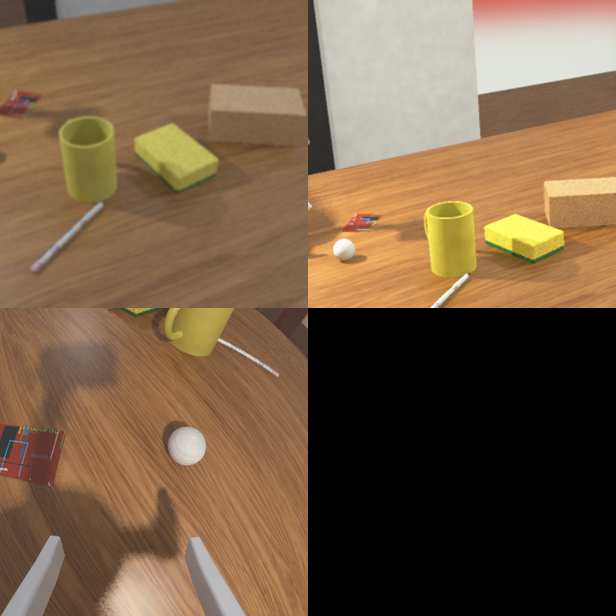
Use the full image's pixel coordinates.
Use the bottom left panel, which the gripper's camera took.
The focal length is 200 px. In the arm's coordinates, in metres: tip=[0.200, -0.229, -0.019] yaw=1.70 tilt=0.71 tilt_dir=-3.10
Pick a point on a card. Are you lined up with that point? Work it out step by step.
Card: at (23, 452)
Where the gripper would land, going straight down: (120, 543)
Offset right in the image ≈ -0.094 m
Offset up in the image ≈ 0.078 m
Image right, in the arm's axes = (cos(yaw), sin(yaw)) = (cos(1.70), sin(1.70)) = (-0.129, 0.992)
Image up, in the arm's axes = (-sin(yaw), cos(yaw)) = (-0.992, -0.129)
Move = offset right × image right + offset up × image up = -0.094 × (-0.129, 0.992) + 0.078 × (-0.992, -0.129) = (-0.065, -0.103) m
Target = tip + move = (0.200, -0.229) + (-0.065, -0.103) = (0.135, -0.332) m
Length of the move = √((-0.065)² + (-0.103)²) = 0.122 m
Lined up (within 0.02 m)? 0.122 ≥ 0.02, so no
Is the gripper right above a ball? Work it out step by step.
Ball: at (187, 446)
Where the gripper would land, going straight down: (120, 543)
Offset right in the image ≈ 0.052 m
Offset up in the image ≈ 0.076 m
Image right, in the arm's axes = (cos(yaw), sin(yaw)) = (cos(1.70), sin(1.70)) = (-0.129, 0.992)
Image up, in the arm's axes = (-sin(yaw), cos(yaw)) = (-0.992, -0.129)
Move = offset right × image right + offset up × image up = 0.052 × (-0.129, 0.992) + 0.076 × (-0.992, -0.129) = (-0.082, 0.042) m
Target = tip + move = (0.200, -0.229) + (-0.082, 0.042) = (0.118, -0.187) m
Length of the move = √((-0.082)² + 0.042²) = 0.092 m
Lined up (within 0.02 m)? 0.092 ≥ 0.02, so no
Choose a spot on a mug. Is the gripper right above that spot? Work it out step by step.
Mug: at (195, 328)
Where the gripper would land, going straight down: (120, 543)
Offset right in the image ≈ 0.087 m
Offset up in the image ≈ 0.232 m
Image right, in the arm's axes = (cos(yaw), sin(yaw)) = (cos(1.70), sin(1.70)) = (-0.129, 0.992)
Image up, in the arm's axes = (-sin(yaw), cos(yaw)) = (-0.992, -0.129)
Move = offset right × image right + offset up × image up = 0.087 × (-0.129, 0.992) + 0.232 × (-0.992, -0.129) = (-0.241, 0.056) m
Target = tip + move = (0.200, -0.229) + (-0.241, 0.056) = (-0.041, -0.173) m
Length of the move = √((-0.241)² + 0.056²) = 0.247 m
Lined up (within 0.02 m)? 0.247 ≥ 0.02, so no
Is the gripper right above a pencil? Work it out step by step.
Pencil: at (248, 357)
Where the gripper would land, going straight down: (120, 543)
Offset right in the image ≈ 0.201 m
Offset up in the image ≈ 0.254 m
Image right, in the arm's axes = (cos(yaw), sin(yaw)) = (cos(1.70), sin(1.70)) = (-0.129, 0.992)
Image up, in the arm's axes = (-sin(yaw), cos(yaw)) = (-0.992, -0.129)
Move = offset right × image right + offset up × image up = 0.201 × (-0.129, 0.992) + 0.254 × (-0.992, -0.129) = (-0.278, 0.167) m
Target = tip + move = (0.200, -0.229) + (-0.278, 0.167) = (-0.078, -0.062) m
Length of the move = √((-0.278)² + 0.167²) = 0.324 m
Lined up (within 0.02 m)? 0.324 ≥ 0.02, so no
